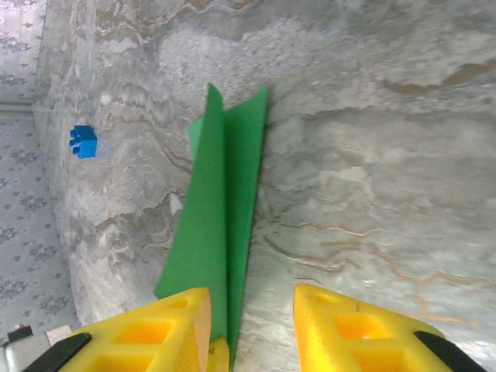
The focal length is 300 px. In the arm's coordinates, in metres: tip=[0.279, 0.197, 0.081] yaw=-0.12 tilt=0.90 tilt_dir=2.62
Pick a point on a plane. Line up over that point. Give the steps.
Plane: pixel (221, 217)
Spot straight below the gripper: (363, 250)
Gap right in the picture ≈ -0.074 m
Gap up in the picture ≈ 0.008 m
Picture right, in the arm's axes = (cos(yaw), sin(yaw)) = (cos(-0.12), sin(-0.12)) = (0.993, -0.120)
Picture up, in the arm's axes = (-sin(yaw), cos(yaw)) = (0.120, 0.993)
Move = gap right · picture right + gap up · picture up = -0.074 · (0.993, -0.120) + 0.008 · (0.120, 0.993) = (-0.073, 0.017) m
Goal = tip + move = (0.279, 0.197) + (-0.073, 0.017) = (0.206, 0.214) m
Length of the move = √((-0.073)² + 0.017²) = 0.075 m
Lined up before the move (within 0.02 m)? 0.075 ≥ 0.02, so no
